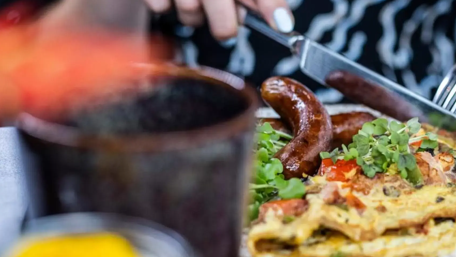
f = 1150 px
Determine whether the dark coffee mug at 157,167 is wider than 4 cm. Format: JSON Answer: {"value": true}
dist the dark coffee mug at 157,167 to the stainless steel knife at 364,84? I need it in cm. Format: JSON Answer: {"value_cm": 34.0}
